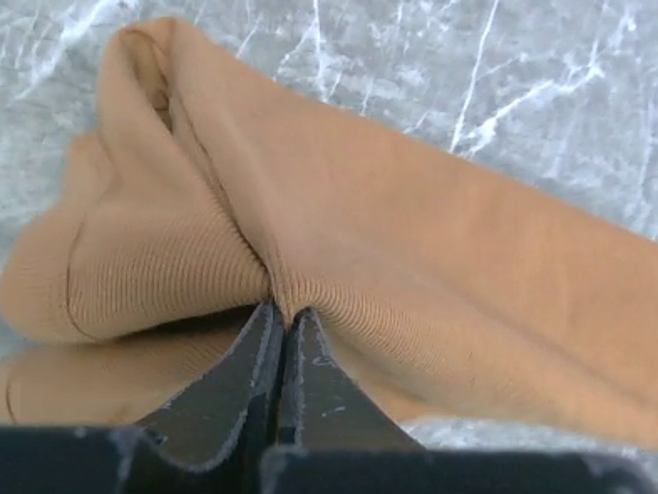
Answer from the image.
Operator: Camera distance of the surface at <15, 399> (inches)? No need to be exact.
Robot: 11
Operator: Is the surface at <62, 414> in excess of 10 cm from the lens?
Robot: yep
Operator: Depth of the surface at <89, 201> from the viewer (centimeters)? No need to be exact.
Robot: 26
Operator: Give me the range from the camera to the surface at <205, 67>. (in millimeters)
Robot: 278
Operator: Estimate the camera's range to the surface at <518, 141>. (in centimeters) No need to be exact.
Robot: 48
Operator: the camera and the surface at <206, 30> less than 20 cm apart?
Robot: nope
